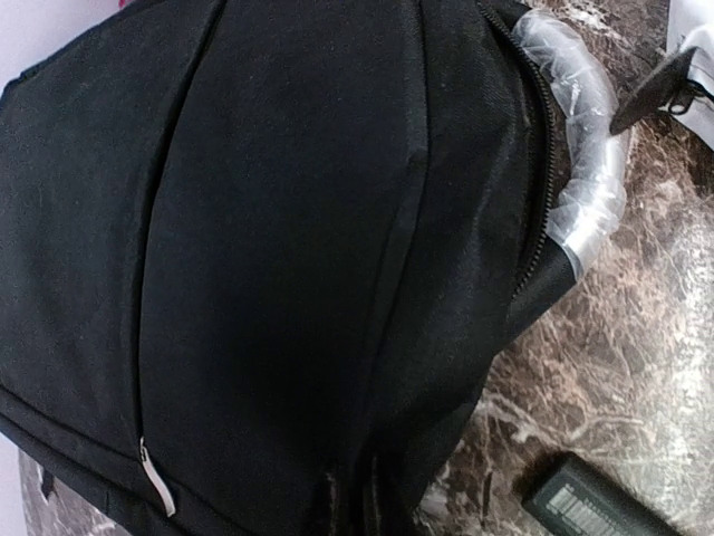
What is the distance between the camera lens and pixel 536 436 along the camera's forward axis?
10.7cm

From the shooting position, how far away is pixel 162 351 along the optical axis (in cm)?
15.1

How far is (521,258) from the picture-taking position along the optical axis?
0.103 metres

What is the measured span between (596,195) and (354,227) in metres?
0.079

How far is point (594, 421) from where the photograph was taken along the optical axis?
0.324ft

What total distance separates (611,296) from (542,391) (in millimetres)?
38

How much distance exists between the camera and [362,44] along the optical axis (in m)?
0.130

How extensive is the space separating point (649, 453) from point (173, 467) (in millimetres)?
188

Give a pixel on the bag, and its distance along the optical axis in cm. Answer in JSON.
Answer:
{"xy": [279, 223], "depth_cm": 13.4}

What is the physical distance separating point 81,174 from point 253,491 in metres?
0.187

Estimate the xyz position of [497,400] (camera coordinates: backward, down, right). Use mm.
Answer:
(-115, 43, 50)

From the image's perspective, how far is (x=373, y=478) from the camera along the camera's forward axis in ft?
0.258

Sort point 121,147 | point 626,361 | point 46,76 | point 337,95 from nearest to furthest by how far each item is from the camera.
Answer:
1. point 626,361
2. point 337,95
3. point 121,147
4. point 46,76

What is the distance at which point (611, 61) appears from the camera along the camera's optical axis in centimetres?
11.1

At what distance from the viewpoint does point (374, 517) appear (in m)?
0.065

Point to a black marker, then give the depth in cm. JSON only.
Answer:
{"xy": [586, 509], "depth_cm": 8.3}

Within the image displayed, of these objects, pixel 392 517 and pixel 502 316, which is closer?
pixel 392 517

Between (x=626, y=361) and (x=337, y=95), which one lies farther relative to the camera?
(x=337, y=95)

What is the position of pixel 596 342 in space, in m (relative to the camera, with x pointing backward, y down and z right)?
(-0.104, 0.023, 0.080)
